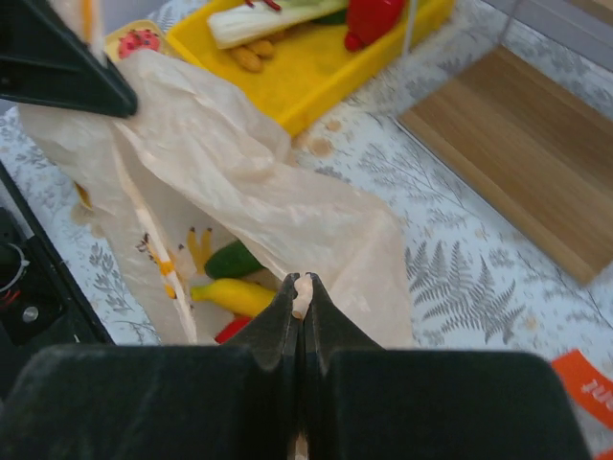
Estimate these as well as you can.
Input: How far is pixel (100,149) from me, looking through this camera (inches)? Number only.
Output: 9.6
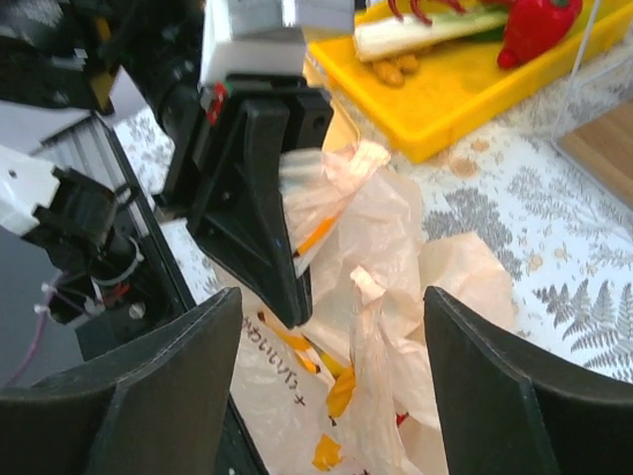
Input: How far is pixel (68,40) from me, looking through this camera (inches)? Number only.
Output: 10.0
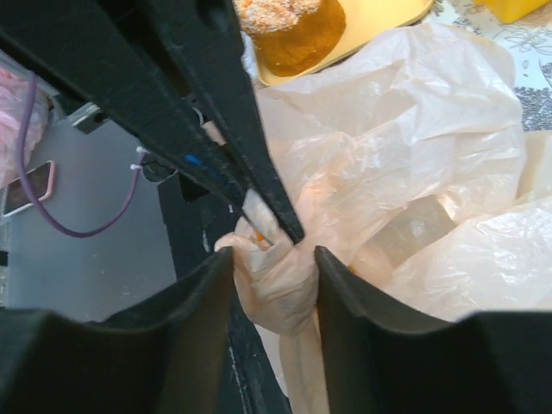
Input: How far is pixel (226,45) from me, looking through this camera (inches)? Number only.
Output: 3.5
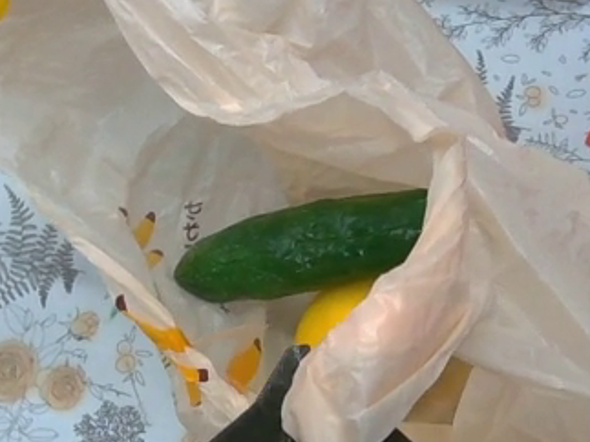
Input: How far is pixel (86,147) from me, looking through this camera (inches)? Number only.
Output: 13.2
